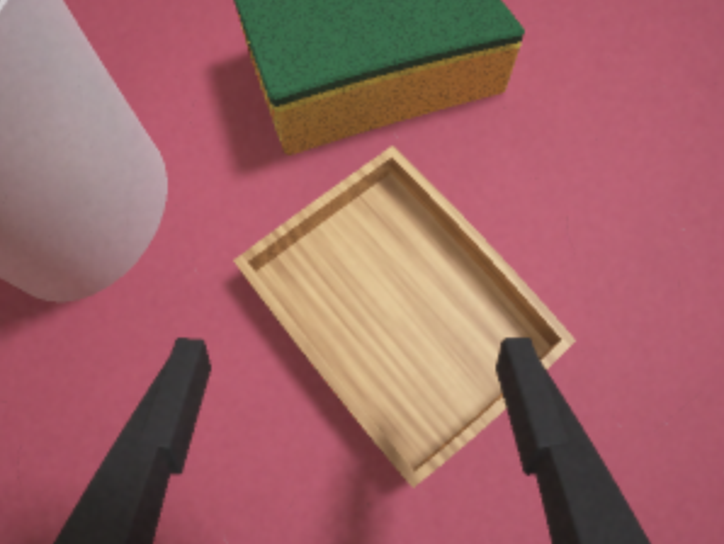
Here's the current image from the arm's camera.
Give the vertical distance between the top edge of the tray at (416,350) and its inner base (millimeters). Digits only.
11
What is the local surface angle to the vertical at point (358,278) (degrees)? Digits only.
90
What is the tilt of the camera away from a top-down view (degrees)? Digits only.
19
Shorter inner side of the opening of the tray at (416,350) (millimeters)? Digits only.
61
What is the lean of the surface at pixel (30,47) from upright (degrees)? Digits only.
0
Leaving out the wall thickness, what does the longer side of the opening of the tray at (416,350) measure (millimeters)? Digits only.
83
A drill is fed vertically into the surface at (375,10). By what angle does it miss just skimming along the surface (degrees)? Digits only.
90
